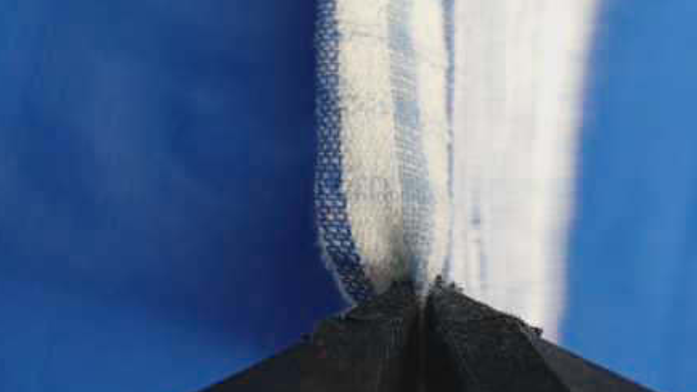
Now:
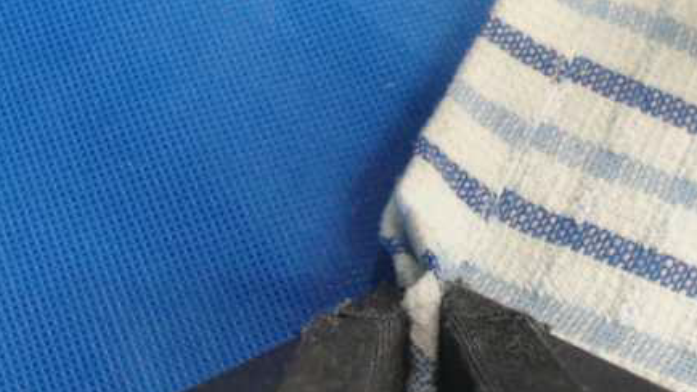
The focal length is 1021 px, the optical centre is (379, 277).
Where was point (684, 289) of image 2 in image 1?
out of view
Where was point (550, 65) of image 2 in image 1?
out of view
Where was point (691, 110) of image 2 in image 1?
out of view
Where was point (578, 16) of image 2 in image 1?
out of view
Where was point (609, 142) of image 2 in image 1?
out of view
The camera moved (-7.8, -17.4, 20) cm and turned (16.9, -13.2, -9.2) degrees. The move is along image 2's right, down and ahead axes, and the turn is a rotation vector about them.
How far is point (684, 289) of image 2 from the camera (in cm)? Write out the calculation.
Match in image 1: out of view, so can't triangulate
Depth ≈ 15.8 cm
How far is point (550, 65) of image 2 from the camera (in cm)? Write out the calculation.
Match in image 1: out of view, so can't triangulate
Depth ≈ 17.0 cm
